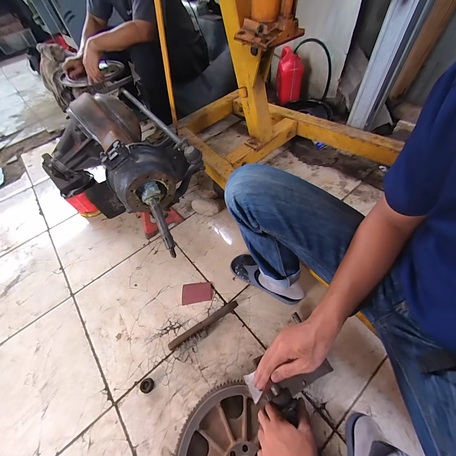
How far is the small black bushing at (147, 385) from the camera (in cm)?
60.1
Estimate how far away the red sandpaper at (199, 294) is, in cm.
74.9
